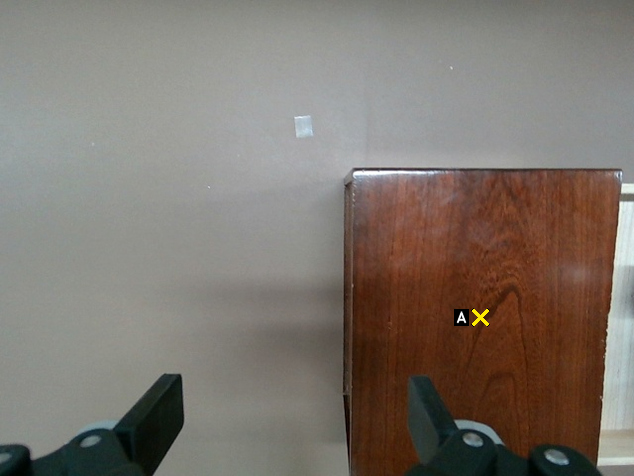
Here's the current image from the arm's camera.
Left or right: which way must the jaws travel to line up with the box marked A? right
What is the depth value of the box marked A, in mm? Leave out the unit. 378
